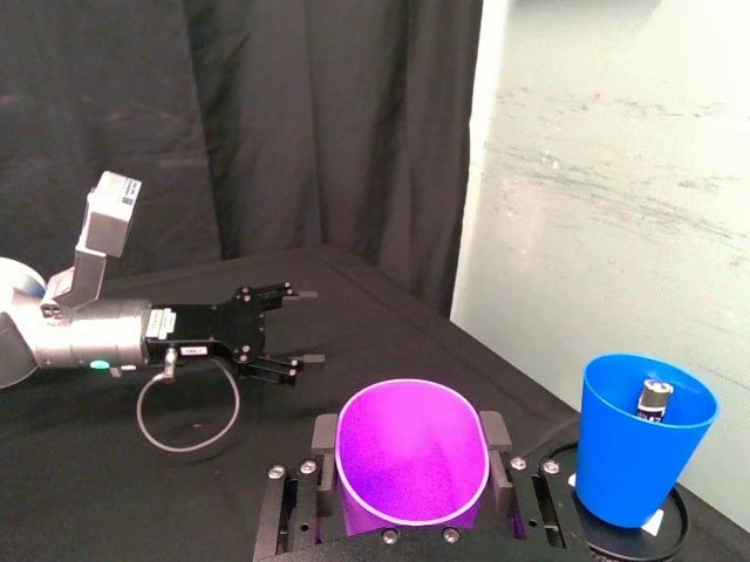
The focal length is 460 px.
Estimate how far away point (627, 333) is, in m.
0.744
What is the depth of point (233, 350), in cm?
39.0
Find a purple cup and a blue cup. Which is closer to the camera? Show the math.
Purple cup: at (413, 459), depth: about 17.2 cm
Blue cup: at (634, 457), depth: about 22.9 cm
Compare the depths: 17.2 < 22.9
Answer: purple cup
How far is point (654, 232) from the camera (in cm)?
67.2
